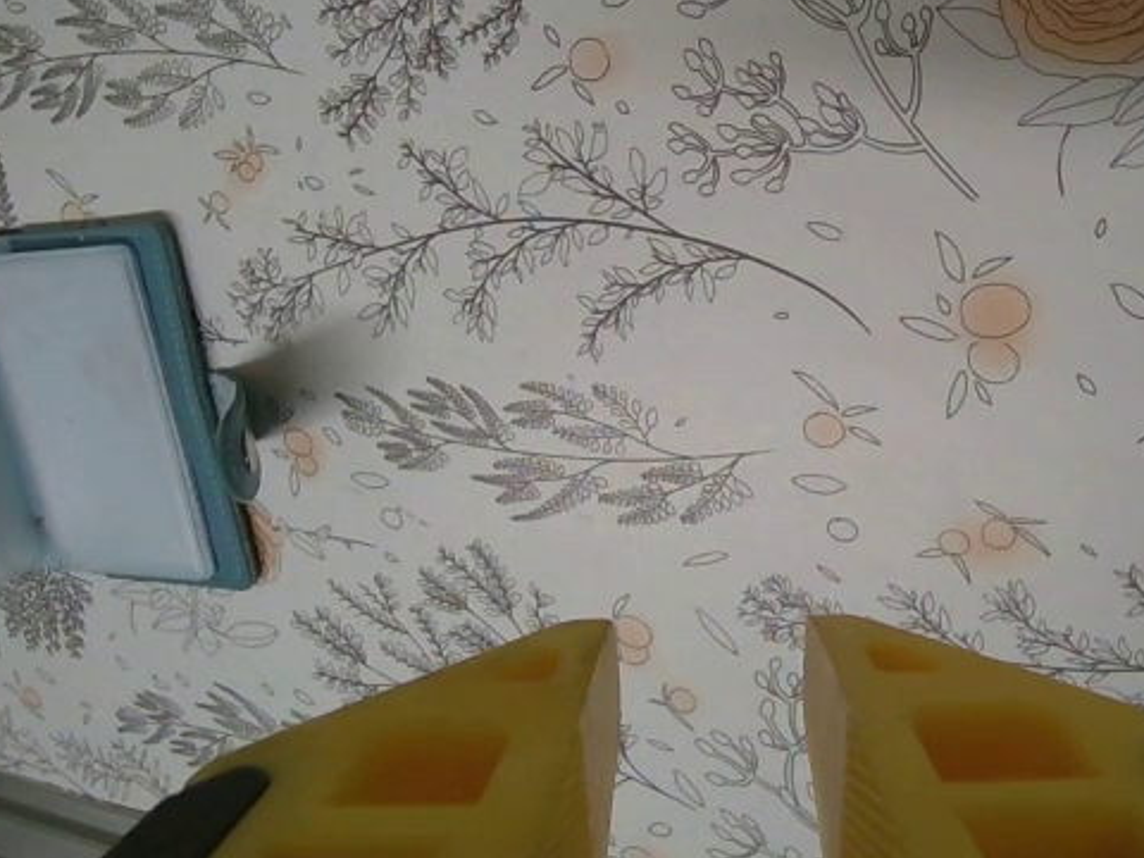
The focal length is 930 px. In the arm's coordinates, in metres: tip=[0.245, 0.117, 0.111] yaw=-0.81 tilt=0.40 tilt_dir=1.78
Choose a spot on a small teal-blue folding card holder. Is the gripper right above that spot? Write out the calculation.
Small teal-blue folding card holder: pixel (75, 413)
Spot straight below the gripper: (876, 367)
Error right in the picture ≈ -0.220 m
Error up in the picture ≈ -0.029 m
Picture right, in the arm's axes = (cos(yaw), sin(yaw)) = (cos(-0.81), sin(-0.81)) = (0.689, -0.724)
Picture up, in the arm's axes = (-sin(yaw), cos(yaw)) = (0.724, 0.689)
Move = error right · picture right + error up · picture up = -0.220 · (0.689, -0.724) + (-0.029) · (0.724, 0.689) = (-0.173, 0.139) m
New position = tip + move = (0.245, 0.117) + (-0.173, 0.139) = (0.072, 0.256) m
Length of the move = √((-0.173)² + 0.139²) = 0.222 m
Lined up (within 0.02 m)? 0.222 ≥ 0.02, so no
